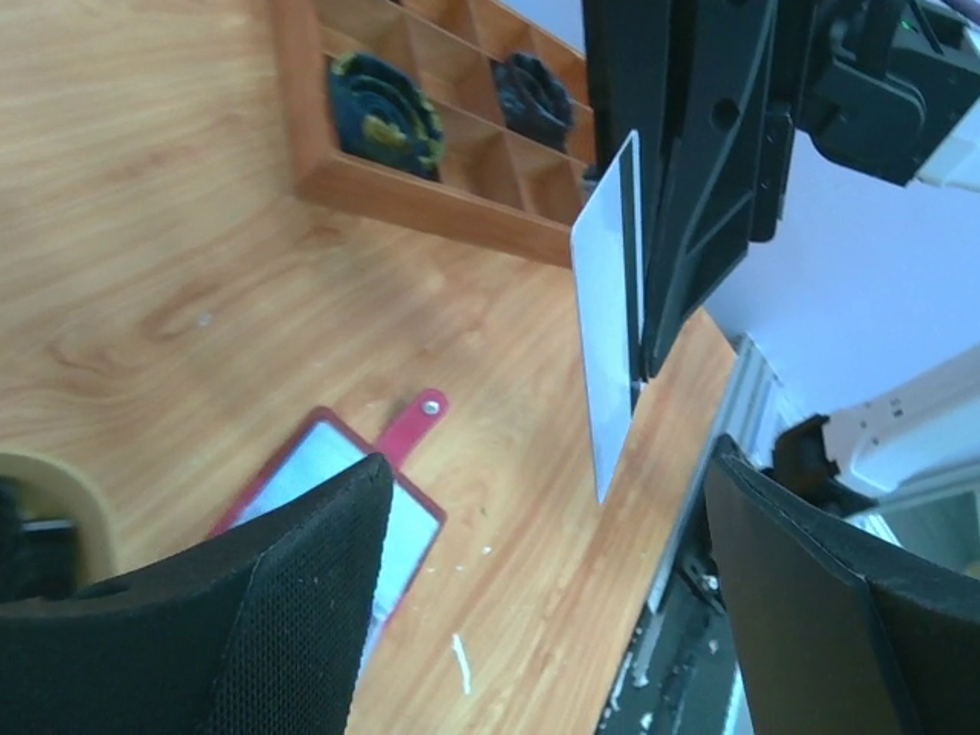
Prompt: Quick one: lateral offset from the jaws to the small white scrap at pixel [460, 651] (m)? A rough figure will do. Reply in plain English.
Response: It comes to 0.05m to the left.

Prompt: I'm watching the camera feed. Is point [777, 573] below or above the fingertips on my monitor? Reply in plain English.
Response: In the photo, point [777, 573] is below the fingertips.

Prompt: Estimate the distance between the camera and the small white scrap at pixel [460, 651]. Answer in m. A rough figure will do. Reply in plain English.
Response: Roughly 0.39m.

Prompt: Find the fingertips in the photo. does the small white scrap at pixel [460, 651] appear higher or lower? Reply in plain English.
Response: The small white scrap at pixel [460, 651] is lower in the photo.

